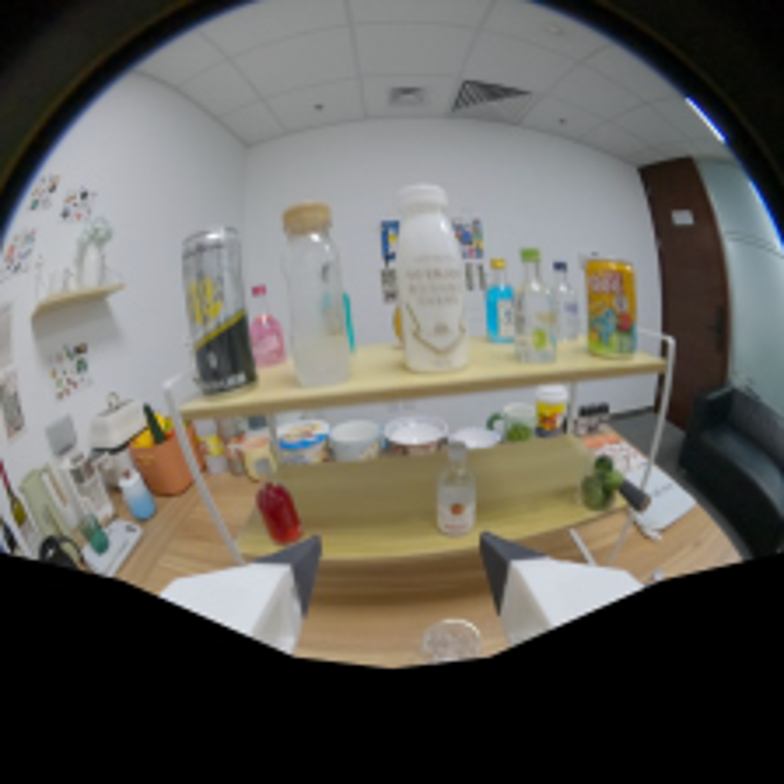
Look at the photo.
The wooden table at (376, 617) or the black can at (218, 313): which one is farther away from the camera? The wooden table is more distant.
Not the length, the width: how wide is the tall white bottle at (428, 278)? Roughly 2.0 in.
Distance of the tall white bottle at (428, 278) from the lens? Somewhere near 8.2 in.
